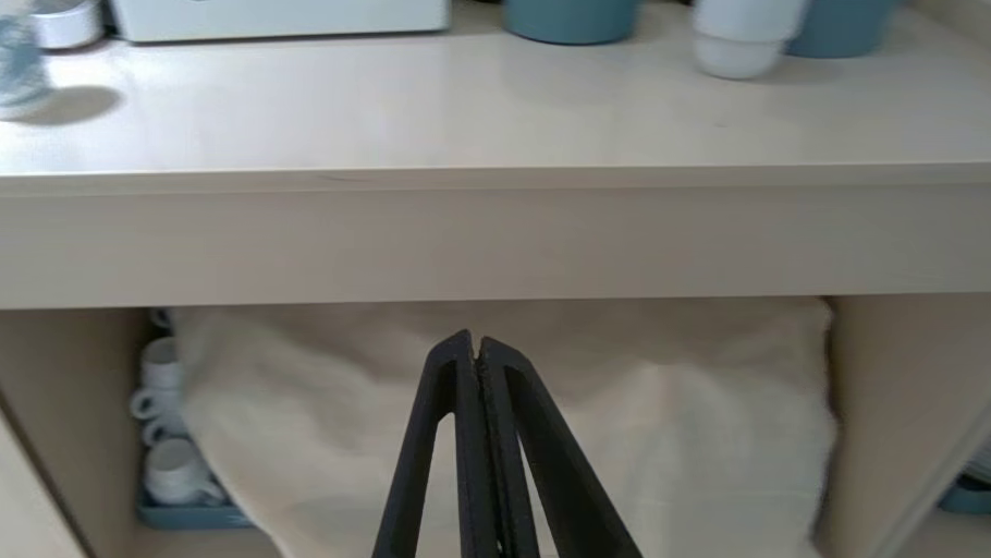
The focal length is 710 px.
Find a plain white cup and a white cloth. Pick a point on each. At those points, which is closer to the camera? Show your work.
Plain white cup: pixel (179, 482), depth: about 79.9 cm
White cloth: pixel (682, 378), depth: about 71.2 cm
Depths: 71.2 < 79.9
Closer to the camera: white cloth
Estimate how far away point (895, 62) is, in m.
0.560
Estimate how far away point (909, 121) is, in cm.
47.9
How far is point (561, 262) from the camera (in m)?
0.480
